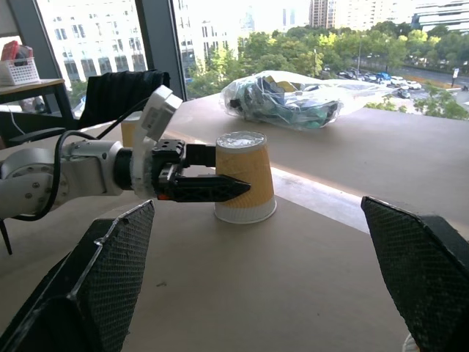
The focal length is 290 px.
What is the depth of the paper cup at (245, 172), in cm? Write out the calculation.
Actual size: about 10.0 cm
Endpoints: (245, 131), (245, 223)
Size in the image = 223 - 131 = 92 px
Distance from the camera = focal length * actual size / size in the image = 290 * 10.0 / 92 = 31.5 cm
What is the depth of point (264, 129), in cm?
59.4
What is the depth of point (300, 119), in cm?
54.8
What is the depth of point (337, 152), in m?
0.462
